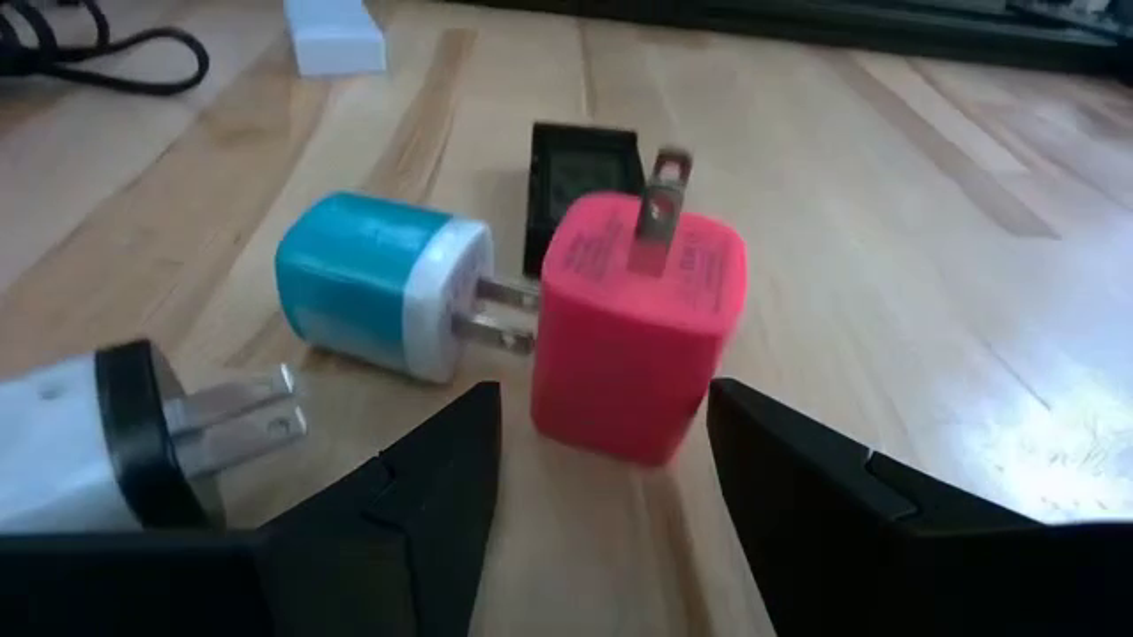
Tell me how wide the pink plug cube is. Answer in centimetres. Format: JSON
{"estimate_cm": 3.0}

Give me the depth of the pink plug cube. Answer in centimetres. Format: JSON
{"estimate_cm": 8.9}

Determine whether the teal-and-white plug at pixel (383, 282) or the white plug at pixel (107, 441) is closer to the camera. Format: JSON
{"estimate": "white plug"}

